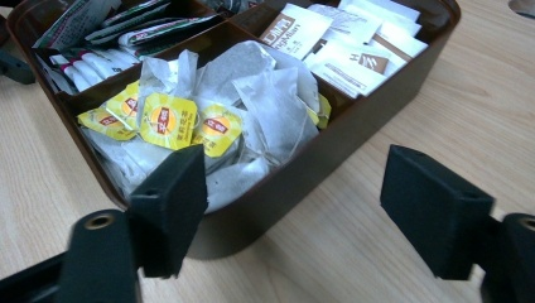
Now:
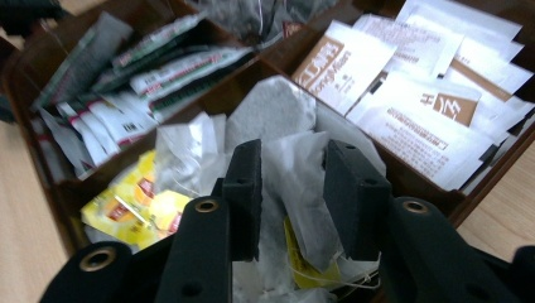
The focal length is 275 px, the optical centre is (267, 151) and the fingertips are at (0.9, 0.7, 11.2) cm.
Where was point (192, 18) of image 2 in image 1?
out of view
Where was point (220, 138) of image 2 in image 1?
[193, 69]
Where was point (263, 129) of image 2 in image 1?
[230, 75]
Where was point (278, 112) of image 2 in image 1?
[246, 64]
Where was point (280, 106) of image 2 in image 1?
[249, 60]
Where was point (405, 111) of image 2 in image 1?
[338, 65]
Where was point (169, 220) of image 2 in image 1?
[157, 114]
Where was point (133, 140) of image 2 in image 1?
[121, 71]
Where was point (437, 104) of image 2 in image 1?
[360, 60]
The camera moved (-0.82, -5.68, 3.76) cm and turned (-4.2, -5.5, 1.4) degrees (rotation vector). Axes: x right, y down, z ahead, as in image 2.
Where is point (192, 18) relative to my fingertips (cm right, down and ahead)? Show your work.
Same point in image 1: out of view, so can't triangulate
Depth by eye ≈ 19.1 cm
Right of the camera = (x - centre x) × depth / focal length = (192 - 267) × 19.1 / 275 = -5.2 cm
Down from the camera = (y - centre y) × depth / focal length = (18 - 151) × 19.1 / 275 = -9.2 cm
Offset = (right, down, depth) - fingertips = (-5.2, -9.2, 19.1) - (0.9, 0.7, 11.2) = (-6.1, -9.9, 7.9) cm
Between the fingers? no
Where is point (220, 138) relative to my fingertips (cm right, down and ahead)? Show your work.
Same point in image 1: (193, 69)
Lens distortion: small
Corrected for the turn = (193, 69) rotated by (4.2, 5.5, -1.4) degrees = (217, 50)
Disparity in y = 50 - 138 = -88 px
Pixels from centre = 50 - 151 = -101 px
Depth = (focal length × move down - pixels from centre × move ahead) / disparity = (275 × (-5.68) - (-101) × 3.76) / (-88) = (-1562 - (-379.76)) / (-88) = -1182.24 / (-88) = 13.4 cm
Right of the camera = (x - centre x) × depth / focal length = (220 - 267) × 13.4 / 275 = -2.3 cm
Down from the camera = (y - centre y) × depth / focal length = (138 - 151) × 13.4 / 275 = -0.6 cm
Offset = (right, down, depth) - fingertips = (-2.3, -0.6, 13.4) - (0.9, 0.7, 11.2) = (-3.2, -1.3, 2.2) cm
Between the fingers? no
